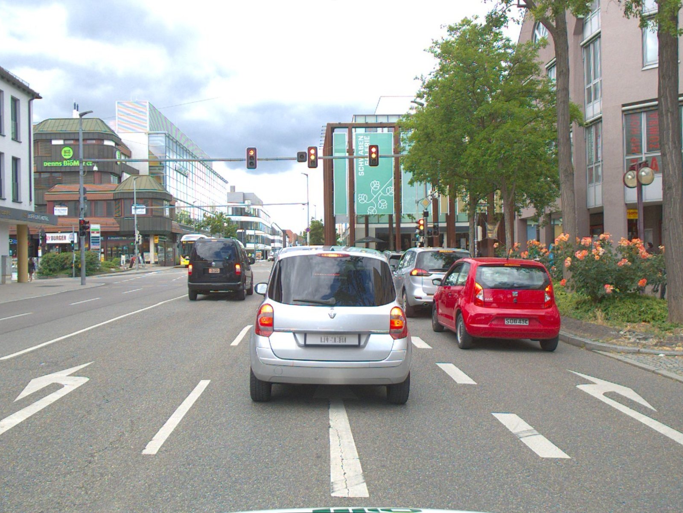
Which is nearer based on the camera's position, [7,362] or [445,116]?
[7,362]

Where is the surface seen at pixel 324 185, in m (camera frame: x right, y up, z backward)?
(-1.97, 7.66, -78.45)

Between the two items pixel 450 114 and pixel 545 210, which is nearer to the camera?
pixel 450 114

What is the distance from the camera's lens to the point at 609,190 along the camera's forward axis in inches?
1182

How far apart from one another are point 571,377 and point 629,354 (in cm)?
254

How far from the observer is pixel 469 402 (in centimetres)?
699

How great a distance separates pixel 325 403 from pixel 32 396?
307cm

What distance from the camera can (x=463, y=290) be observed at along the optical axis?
38.0 feet

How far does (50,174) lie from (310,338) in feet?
256

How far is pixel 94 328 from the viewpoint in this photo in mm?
13327

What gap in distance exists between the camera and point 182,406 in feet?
22.1

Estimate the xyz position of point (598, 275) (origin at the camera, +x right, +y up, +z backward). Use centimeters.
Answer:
(537, -37, -1452)

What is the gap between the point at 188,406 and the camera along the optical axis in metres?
6.81

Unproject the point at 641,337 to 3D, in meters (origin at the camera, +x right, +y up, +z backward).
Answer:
(4.95, -1.27, -11.44)

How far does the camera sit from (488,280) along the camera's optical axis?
11.3 meters

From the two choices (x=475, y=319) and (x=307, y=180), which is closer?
(x=475, y=319)

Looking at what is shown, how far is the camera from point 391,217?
71248 mm

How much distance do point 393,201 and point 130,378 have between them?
57810mm

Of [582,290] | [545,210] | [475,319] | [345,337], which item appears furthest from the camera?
[545,210]

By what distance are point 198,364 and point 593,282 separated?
9100 mm

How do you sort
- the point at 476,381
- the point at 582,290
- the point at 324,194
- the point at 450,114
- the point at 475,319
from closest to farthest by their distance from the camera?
the point at 476,381
the point at 475,319
the point at 582,290
the point at 450,114
the point at 324,194

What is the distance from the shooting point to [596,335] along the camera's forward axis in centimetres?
1217

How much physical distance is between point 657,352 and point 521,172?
15.6 m
